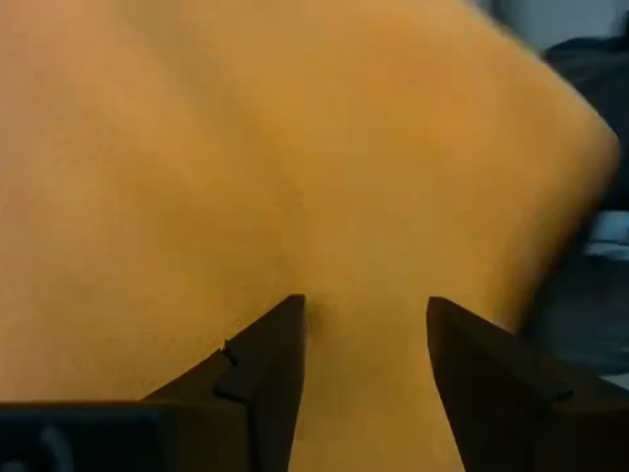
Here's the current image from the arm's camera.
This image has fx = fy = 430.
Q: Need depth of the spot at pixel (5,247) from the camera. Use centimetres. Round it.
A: 10
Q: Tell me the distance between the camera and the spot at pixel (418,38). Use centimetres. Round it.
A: 13
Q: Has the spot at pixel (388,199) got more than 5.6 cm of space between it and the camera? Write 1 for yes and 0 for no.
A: 1
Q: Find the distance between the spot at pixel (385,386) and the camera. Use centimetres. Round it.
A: 12
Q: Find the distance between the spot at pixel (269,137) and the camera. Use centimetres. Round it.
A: 12
